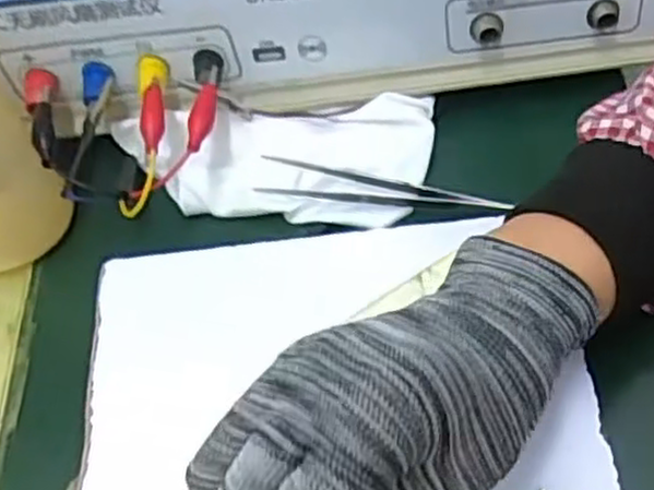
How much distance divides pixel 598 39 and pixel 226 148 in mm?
193

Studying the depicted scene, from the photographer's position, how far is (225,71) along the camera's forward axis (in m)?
0.412

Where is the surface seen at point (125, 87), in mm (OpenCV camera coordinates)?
(-90, -72, 419)

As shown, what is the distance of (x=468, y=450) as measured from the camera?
8.94 inches

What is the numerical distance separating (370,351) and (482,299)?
0.177ft

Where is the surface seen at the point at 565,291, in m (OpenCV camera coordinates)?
(0.081, 0.016, 0.258)

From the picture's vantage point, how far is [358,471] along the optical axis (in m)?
0.209

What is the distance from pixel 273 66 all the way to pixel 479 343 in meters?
0.218

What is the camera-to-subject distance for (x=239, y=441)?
0.777 ft

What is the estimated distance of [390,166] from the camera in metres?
0.393

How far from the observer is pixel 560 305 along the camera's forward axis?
0.847 ft

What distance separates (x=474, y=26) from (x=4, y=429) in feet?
0.896

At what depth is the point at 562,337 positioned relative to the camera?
25.5 centimetres

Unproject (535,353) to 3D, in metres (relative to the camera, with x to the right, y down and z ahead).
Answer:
(0.067, 0.034, 0.244)

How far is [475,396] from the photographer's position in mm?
227

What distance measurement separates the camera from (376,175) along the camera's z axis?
1.278 feet
